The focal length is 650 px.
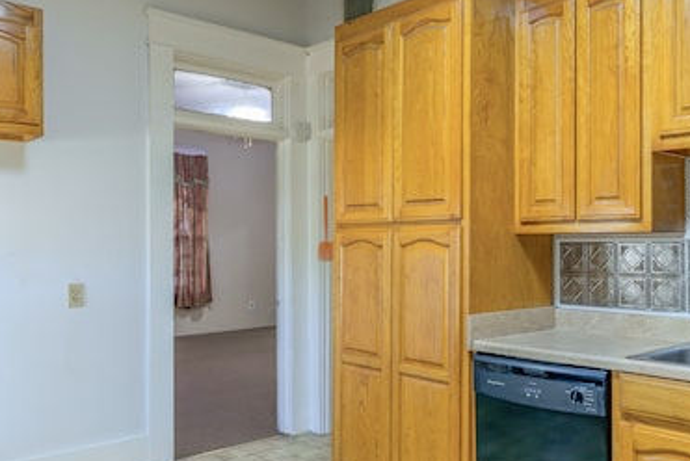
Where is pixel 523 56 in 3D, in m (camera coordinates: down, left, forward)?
(-0.77, -0.80, 2.82)

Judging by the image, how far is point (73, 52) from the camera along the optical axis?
12.3 feet

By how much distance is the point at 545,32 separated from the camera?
2.74 metres

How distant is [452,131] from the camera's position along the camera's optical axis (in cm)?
276

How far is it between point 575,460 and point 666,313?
2.67ft

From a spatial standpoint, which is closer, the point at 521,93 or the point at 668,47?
the point at 668,47

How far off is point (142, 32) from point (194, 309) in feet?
20.3

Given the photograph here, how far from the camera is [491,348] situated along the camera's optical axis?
260 cm

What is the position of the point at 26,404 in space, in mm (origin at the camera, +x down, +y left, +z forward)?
(911, 1643, 3577)

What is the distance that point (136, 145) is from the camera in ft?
13.0

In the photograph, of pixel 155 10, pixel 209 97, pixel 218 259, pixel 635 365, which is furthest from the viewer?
pixel 218 259

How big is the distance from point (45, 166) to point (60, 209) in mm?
236

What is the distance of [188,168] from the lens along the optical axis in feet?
31.2

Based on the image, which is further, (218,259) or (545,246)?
(218,259)

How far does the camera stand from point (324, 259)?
4.55m

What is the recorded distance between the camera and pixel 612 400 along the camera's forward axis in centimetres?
217

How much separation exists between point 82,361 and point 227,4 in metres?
2.38

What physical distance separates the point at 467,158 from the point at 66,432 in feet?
8.67

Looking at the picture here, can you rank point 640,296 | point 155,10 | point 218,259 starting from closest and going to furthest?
point 640,296
point 155,10
point 218,259

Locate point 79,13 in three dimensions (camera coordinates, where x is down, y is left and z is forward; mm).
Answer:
(-1188, 1443, 3781)

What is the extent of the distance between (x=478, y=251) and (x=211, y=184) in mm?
7580

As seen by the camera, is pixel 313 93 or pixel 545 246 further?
pixel 313 93

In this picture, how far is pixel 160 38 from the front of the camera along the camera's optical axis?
4.02m
